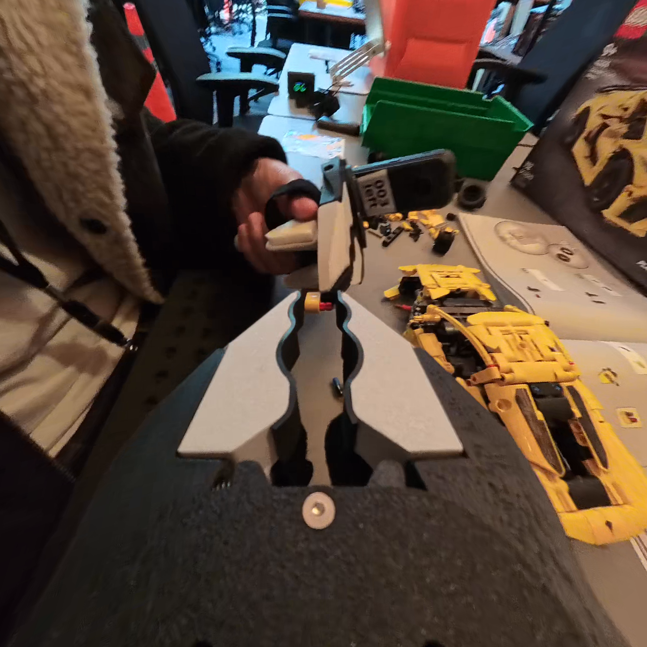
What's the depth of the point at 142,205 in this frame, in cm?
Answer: The depth is 24.1 cm.
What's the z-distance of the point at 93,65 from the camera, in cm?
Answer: It's roughly 15.0 cm from the lens.
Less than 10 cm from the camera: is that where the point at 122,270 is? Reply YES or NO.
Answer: NO
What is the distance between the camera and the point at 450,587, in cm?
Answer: 4.1 cm or so.
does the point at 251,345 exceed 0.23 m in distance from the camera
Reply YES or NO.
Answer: NO
